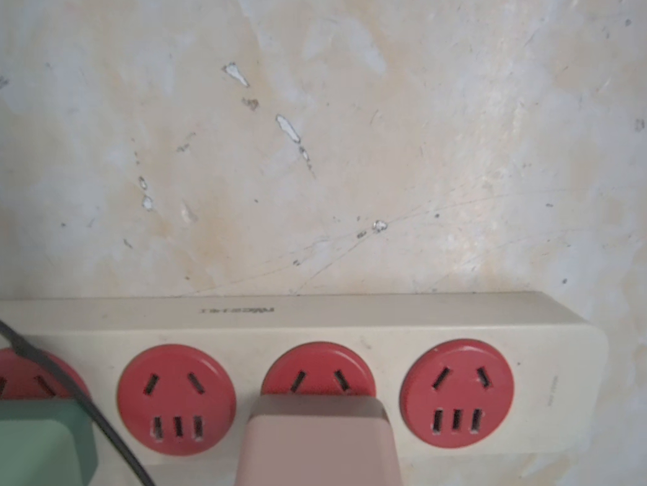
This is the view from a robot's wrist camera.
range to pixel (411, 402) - 0.129 meters
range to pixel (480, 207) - 0.151 meters
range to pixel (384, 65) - 0.139 meters
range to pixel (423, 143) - 0.145 meters
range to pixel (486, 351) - 0.130 meters
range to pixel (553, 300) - 0.154 meters
